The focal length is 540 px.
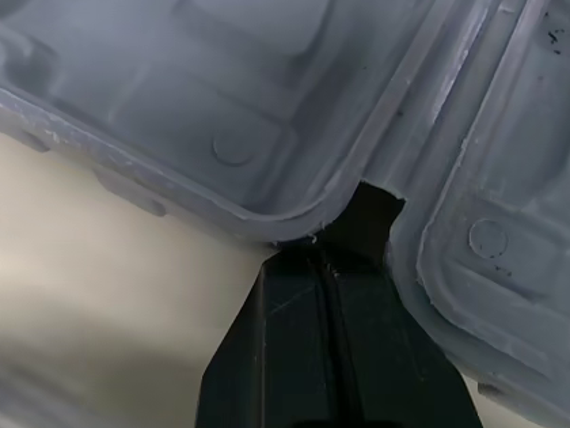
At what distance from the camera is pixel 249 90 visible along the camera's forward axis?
105 millimetres

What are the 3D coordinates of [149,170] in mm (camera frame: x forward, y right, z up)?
(89, -23, 7)

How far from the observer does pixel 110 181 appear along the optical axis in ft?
0.302

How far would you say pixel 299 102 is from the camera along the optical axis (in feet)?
0.341

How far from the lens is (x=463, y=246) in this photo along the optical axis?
0.089 meters

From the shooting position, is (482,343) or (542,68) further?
(542,68)

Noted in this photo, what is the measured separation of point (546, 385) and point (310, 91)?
6.5 cm

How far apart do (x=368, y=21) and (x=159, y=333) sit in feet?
0.242

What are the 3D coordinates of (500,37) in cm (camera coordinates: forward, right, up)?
(10.0, 4.0, 3.3)

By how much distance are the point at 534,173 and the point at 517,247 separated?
16mm

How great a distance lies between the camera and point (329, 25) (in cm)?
11.1

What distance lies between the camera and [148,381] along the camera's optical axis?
8.7cm

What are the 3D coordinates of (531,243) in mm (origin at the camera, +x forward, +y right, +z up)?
(95, 43, -5)

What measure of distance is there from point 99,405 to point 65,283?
2.2cm

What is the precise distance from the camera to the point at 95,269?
0.092 m

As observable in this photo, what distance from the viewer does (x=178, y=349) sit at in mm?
89

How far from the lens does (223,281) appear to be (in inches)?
3.58

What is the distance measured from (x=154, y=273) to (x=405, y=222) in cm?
4.3

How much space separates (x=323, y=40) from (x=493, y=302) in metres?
0.060
